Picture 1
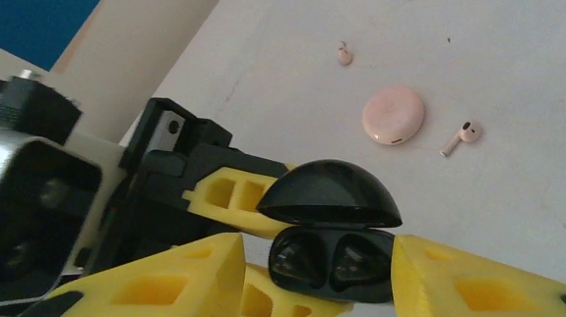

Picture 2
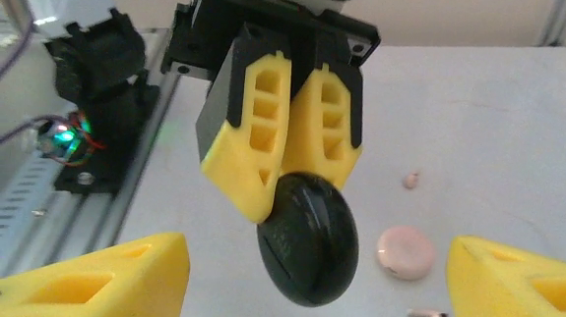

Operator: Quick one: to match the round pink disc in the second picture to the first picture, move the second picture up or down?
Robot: Up
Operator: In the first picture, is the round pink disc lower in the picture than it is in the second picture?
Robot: No
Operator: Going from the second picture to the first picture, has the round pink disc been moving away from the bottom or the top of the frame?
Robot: The bottom
